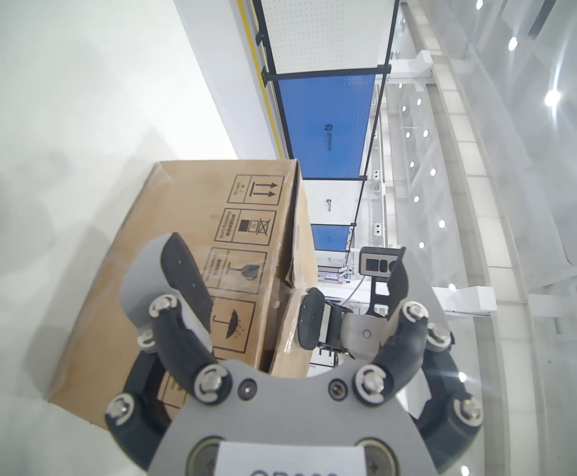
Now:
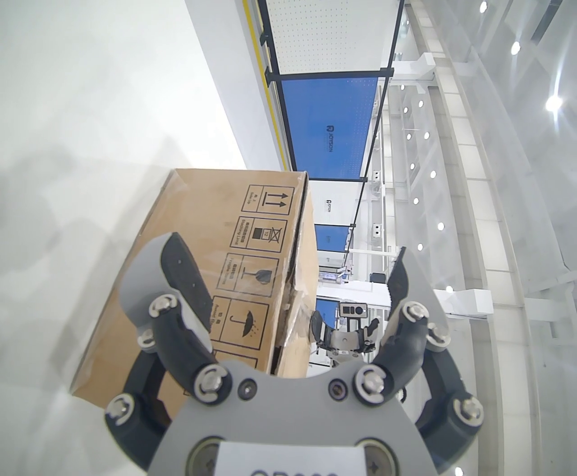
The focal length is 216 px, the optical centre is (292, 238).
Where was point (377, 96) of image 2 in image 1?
[375, 94]
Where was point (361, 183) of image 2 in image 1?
[361, 181]
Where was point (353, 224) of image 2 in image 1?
[354, 223]
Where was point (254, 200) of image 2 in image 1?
[241, 190]
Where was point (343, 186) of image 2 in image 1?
[343, 185]
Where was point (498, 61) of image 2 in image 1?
[496, 57]
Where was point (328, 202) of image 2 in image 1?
[328, 201]
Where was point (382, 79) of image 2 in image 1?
[379, 77]
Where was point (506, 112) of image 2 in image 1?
[504, 108]
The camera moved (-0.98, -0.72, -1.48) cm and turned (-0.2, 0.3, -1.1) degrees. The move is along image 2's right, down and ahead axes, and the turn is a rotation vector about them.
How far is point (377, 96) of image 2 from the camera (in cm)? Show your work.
In image 1: (375, 94)
Lens distortion: small
Without the rotation = (375, 94) rotated by (0.2, -0.3, 1.1) degrees = (377, 95)
Parallax in y = 95 − 96 = -1 px, too small to triangulate
Depth ≈ 202.8 cm
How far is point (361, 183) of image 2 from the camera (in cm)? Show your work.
In image 1: (361, 181)
Lens distortion: small
Without the rotation = (361, 181) rotated by (0.2, -0.3, 1.1) degrees = (361, 182)
Parallax in y = 182 − 183 = -1 px, too small to triangulate
Depth ≈ 305.3 cm
